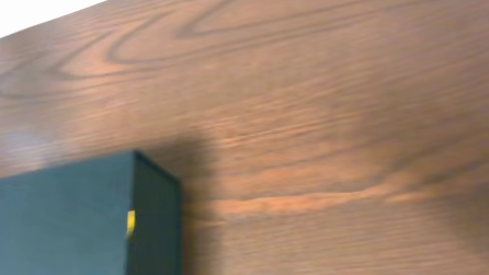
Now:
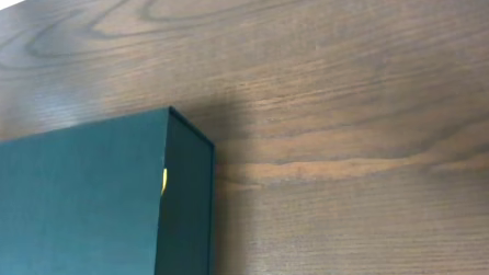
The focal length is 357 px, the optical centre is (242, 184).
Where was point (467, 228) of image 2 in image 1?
[420, 256]
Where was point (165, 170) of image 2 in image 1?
[130, 213]
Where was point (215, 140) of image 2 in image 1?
[181, 178]
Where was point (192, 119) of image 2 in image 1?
[158, 159]
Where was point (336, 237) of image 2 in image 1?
[300, 269]
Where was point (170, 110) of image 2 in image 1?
[135, 153]
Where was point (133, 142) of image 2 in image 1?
[98, 186]
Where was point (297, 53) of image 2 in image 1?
[258, 93]
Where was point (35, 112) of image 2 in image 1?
[0, 153]
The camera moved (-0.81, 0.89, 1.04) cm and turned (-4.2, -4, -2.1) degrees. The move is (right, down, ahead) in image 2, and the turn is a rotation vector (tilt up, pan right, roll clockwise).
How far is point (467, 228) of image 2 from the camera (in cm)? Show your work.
Same point in image 1: (420, 256)
Lens distortion: small
With the camera's turn undone = (420, 256) rotated by (4.2, 4, 2.1) degrees = (447, 238)
Parallax in x = 447 - 467 = -20 px
Pixels from centre = 447 - 242 = 205 px
Depth = (focal length · move right - pixels from centre · move ahead) / parallax = (357 · (-0.81) - 205 · 1.04) / (-20) = (-289.17 - 213.2) / (-20) = -502.37 / (-20) = 25.1 cm
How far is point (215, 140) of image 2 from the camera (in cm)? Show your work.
Same point in image 1: (181, 178)
Lens distortion: small
With the camera's turn undone = (181, 178) rotated by (4.2, 4, 2.1) degrees = (207, 150)
Parallax in y = 150 - 140 = 10 px
Pixels from centre = 150 - 184 = -34 px
Depth = (focal length · move down - pixels from centre · move ahead) / parallax = (357 · 0.89 - (-34) · 1.04) / 10 = (317.73 - (-35.36)) / 10 = 353.09 / 10 = 35.3 cm
